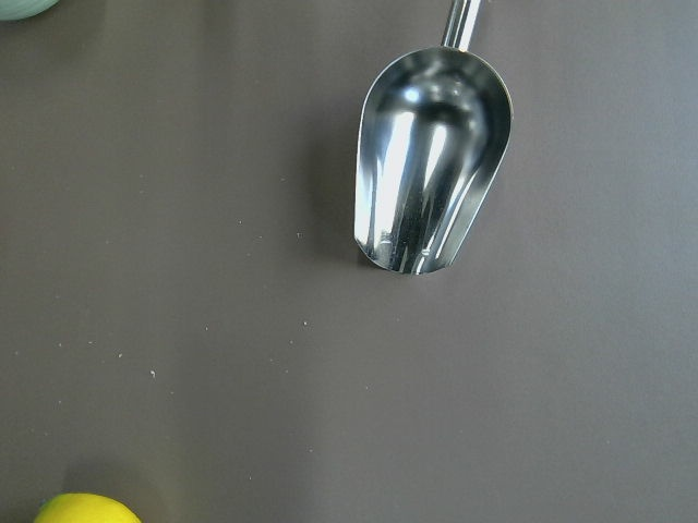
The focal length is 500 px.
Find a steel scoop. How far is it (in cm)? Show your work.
Location: (437, 106)
Endpoints: (420, 272), (444, 34)
Span in pixels = sqrt((444 - 420)^2 + (272 - 34)^2) = 239 px
Actual span ≈ 15.5 cm
Depth = focal length * actual span / span in pixels = 500 * 15.5 / 239 = 32.4 cm
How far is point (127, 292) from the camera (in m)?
0.361
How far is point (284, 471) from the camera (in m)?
0.342
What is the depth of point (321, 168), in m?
0.364
